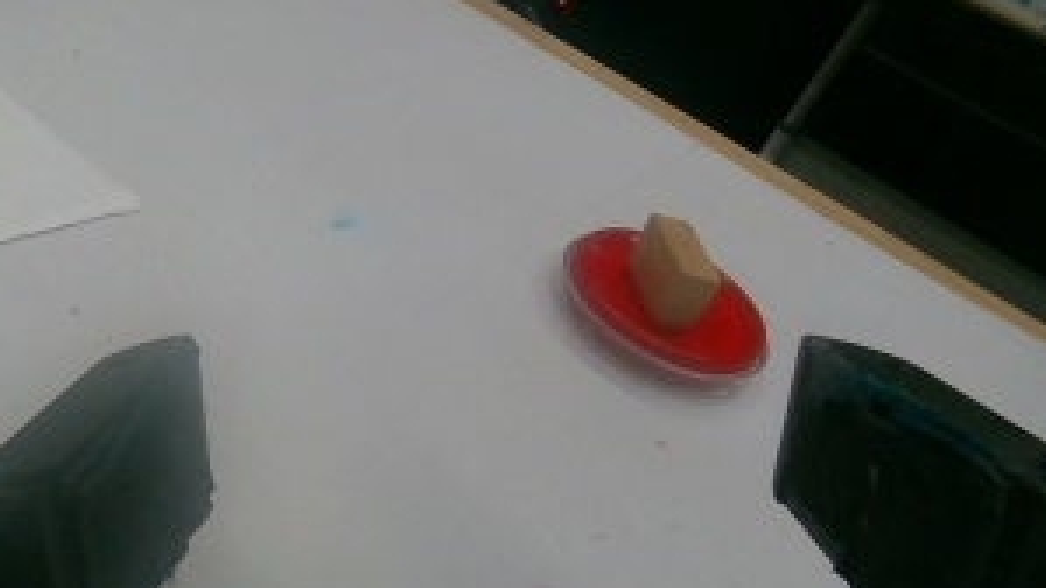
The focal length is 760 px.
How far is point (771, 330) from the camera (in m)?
0.311
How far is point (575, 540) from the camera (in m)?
0.197
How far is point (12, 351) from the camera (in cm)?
18.3
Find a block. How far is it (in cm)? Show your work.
Location: (673, 274)
Edge pixels: (639, 289), (705, 250)
Apparent span = √((705 - 639)² + (289 - 250)²) = 77 px
True span ≈ 2.5 cm
Distance = focal length × true span / apparent span = 760 × 2.5 / 77 = 24.7 cm
